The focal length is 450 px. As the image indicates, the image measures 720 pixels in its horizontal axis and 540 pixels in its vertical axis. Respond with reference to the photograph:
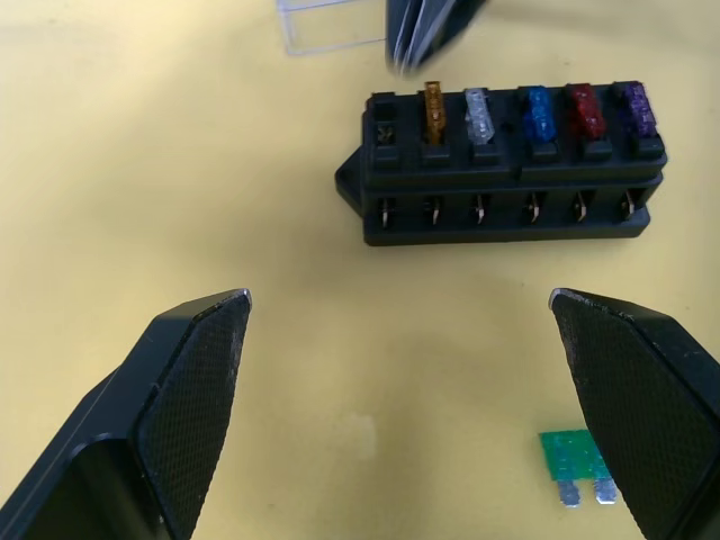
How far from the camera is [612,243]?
155 millimetres

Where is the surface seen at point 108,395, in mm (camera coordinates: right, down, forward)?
(-34, 17, 60)

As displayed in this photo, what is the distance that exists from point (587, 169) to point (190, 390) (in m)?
0.123

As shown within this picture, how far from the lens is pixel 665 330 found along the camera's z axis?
0.233 feet

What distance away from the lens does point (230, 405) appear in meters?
0.088

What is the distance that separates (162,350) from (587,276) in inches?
5.35

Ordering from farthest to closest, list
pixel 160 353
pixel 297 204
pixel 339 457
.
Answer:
pixel 297 204, pixel 339 457, pixel 160 353

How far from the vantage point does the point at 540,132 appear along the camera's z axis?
5.17 inches

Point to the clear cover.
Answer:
[333, 25]

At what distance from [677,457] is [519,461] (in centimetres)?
6.4

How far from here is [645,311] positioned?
0.257ft

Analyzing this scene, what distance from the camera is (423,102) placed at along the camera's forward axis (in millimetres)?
145

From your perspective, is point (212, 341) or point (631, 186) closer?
point (212, 341)

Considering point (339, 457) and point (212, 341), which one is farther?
point (339, 457)

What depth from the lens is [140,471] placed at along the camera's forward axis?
5.7 cm

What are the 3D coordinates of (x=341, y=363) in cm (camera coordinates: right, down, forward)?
(-0.6, 3.0, 13.8)

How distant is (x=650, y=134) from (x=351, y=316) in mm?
107

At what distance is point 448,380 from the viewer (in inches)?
5.24
